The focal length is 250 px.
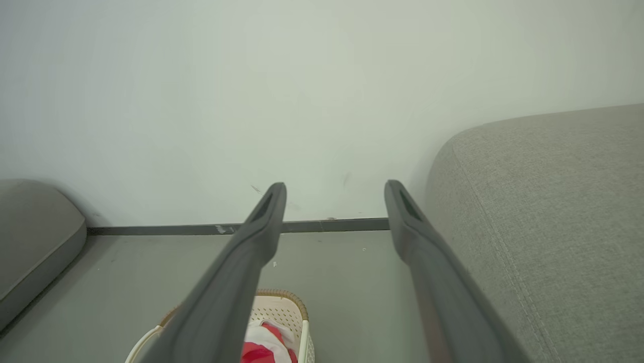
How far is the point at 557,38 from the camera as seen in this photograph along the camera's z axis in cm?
37.5

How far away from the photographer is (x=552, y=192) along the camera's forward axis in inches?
9.73

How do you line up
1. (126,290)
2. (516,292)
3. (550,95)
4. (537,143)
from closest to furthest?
(516,292), (537,143), (550,95), (126,290)

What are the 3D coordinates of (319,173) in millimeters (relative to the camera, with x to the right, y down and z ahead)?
(-10, -15, 632)

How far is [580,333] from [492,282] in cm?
7.6

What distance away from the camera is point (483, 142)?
0.363 meters

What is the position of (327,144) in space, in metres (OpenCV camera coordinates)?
(0.010, -0.079, 0.577)

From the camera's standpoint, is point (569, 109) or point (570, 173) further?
point (569, 109)

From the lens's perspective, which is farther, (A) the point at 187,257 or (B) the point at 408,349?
(A) the point at 187,257

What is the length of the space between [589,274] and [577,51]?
39.4 centimetres

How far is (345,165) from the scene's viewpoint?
602 millimetres

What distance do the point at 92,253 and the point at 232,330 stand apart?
1231mm

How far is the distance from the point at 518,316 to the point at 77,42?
0.888 meters

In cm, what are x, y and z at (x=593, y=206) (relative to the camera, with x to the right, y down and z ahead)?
(24.5, 2.5, 21.8)

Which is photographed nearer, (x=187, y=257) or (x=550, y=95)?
(x=550, y=95)

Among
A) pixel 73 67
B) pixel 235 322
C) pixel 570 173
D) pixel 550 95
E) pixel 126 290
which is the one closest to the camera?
pixel 235 322

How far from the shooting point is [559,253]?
0.205 metres

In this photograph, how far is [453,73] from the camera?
0.439m

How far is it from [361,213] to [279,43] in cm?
45.6

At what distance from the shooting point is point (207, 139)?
0.628 metres

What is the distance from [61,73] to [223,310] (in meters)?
0.863

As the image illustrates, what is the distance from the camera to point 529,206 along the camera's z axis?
0.249 m

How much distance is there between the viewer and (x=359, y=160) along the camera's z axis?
23.13 inches
